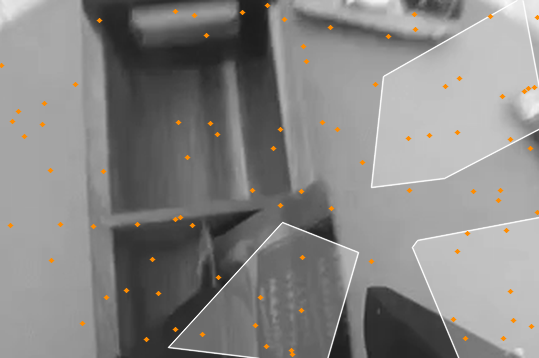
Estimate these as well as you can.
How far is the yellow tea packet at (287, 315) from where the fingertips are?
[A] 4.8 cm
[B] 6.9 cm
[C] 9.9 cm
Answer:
[A] 4.8 cm
